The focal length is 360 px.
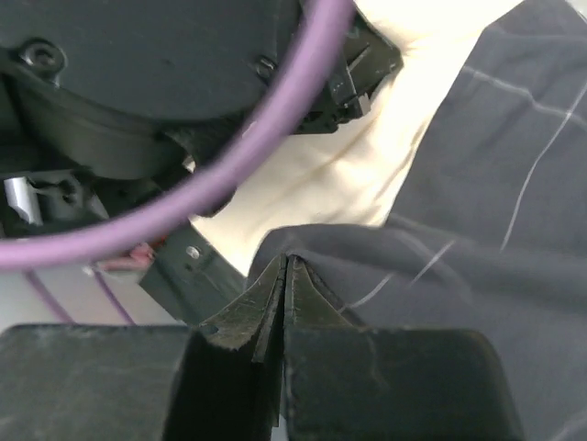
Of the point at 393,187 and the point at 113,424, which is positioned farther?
the point at 393,187

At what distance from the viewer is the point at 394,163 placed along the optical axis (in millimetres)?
294

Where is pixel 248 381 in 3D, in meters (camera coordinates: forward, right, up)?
(0.052, -0.008, -0.023)

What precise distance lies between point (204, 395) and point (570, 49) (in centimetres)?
35.9

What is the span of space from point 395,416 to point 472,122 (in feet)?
0.985

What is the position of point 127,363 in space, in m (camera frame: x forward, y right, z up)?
(0.032, -0.015, -0.013)

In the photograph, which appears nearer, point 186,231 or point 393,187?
point 393,187

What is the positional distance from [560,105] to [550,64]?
0.109ft

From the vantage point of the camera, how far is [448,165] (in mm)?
284

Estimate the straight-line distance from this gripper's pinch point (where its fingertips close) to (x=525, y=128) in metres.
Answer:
0.239

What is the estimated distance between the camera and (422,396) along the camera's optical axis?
0.098ft

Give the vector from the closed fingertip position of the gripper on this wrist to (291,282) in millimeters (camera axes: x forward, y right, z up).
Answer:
(-39, 2, -1)

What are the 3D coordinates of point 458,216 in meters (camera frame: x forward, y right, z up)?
(0.272, 0.119, 0.002)

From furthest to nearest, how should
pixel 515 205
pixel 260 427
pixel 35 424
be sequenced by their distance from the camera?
pixel 515 205 > pixel 260 427 > pixel 35 424

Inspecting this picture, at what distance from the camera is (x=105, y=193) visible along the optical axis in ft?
0.434

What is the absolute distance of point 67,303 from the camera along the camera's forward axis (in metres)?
0.436

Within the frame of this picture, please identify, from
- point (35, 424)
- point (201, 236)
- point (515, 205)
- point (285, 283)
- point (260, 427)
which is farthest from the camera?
point (201, 236)

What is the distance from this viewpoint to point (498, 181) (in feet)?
0.904

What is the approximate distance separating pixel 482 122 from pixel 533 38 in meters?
0.077

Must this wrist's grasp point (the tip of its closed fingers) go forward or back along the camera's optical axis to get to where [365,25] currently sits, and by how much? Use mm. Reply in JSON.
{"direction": "forward", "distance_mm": 67}

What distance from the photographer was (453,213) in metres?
0.274

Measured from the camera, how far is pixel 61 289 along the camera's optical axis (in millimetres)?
439

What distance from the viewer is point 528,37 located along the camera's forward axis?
281 mm

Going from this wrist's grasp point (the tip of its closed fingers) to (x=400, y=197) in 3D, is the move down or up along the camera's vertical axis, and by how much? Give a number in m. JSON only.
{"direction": "up", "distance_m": 0.036}

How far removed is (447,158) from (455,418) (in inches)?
11.17

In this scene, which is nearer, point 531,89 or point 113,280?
point 531,89

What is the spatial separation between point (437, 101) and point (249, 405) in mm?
284
